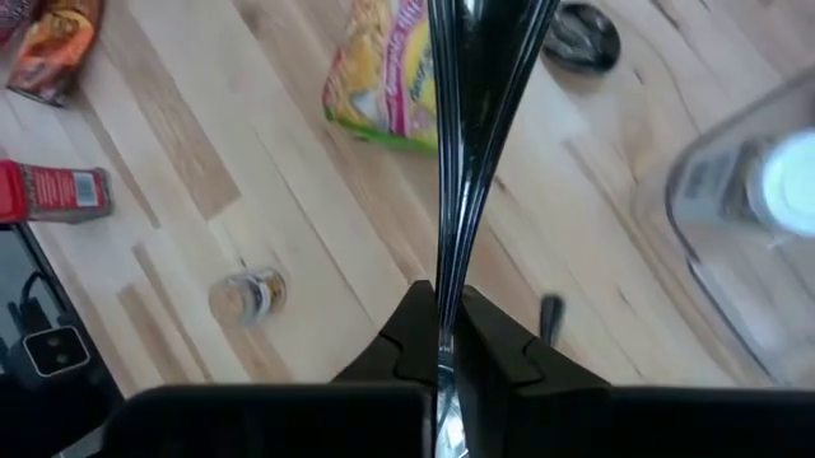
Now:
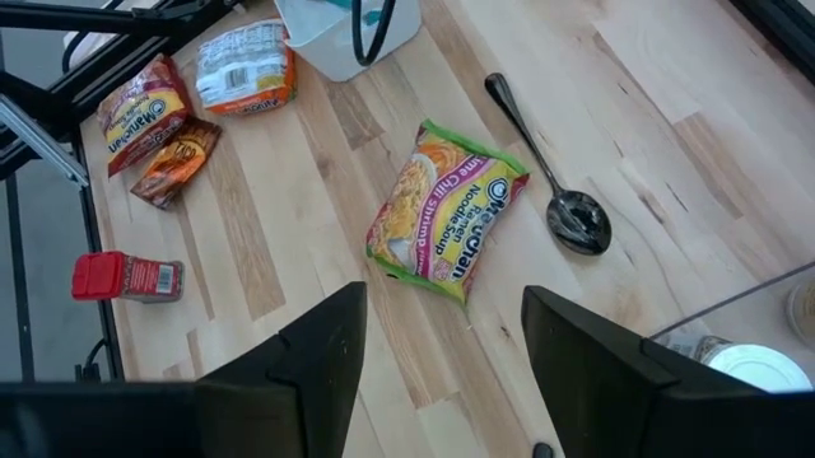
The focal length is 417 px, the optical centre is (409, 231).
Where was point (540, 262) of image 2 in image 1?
[533, 99]
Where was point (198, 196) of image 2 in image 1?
[99, 82]
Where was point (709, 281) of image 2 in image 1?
[731, 89]
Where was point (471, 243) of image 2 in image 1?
hidden
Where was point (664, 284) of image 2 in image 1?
[678, 101]
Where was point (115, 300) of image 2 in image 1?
[35, 227]
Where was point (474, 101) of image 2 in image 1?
out of view
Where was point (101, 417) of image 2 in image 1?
on the gripper
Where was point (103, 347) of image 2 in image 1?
[38, 280]
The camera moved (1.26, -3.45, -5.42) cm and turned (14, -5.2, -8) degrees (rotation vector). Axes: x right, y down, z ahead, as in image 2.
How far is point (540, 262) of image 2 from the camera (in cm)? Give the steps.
In image 1: (533, 99)
Lens distortion: small
With the camera's turn undone = (533, 99) rotated by (-14, 5.2, 8) degrees = (580, 223)
Disparity in x = 580 - 540 = 40 px
Pixels from centre = 580 - 409 = 171 px
Depth = (focal length * move right - pixels from centre * move ahead) / disparity = (417 * 1.26 - 171 * (-5.42)) / 40 = (525.42 - (-926.82)) / 40 = 1452.24 / 40 = 36.3 cm
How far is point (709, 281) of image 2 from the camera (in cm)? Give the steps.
In image 1: (731, 89)
Lens distortion: small
With the camera's turn undone = (731, 89) rotated by (-14, 5.2, 8) degrees = (792, 239)
Disparity in x = 792 - 709 = 83 px
Pixels from centre = 792 - 409 = 383 px
Depth = (focal length * move right - pixels from centre * move ahead) / disparity = (417 * 1.26 - 383 * (-5.42)) / 83 = (525.42 - (-2075.86)) / 83 = 2601.28 / 83 = 31.3 cm
